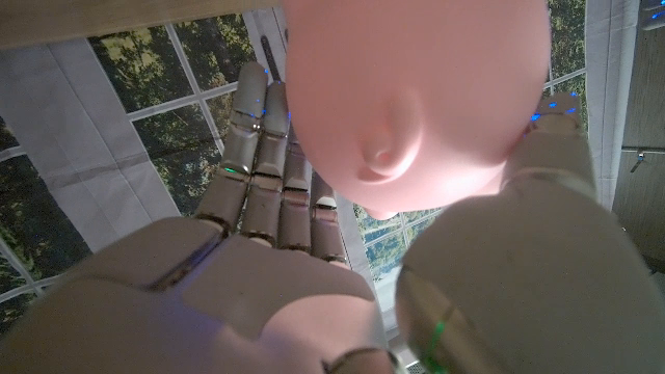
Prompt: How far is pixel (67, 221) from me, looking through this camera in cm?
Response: 40.0 centimeters.

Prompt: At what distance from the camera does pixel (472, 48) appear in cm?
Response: 7.0 centimeters.

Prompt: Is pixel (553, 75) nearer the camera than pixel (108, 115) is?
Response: No.

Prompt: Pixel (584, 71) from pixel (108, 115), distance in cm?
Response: 112.9 centimeters.

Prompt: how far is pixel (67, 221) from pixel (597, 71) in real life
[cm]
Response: 129.5 centimeters.

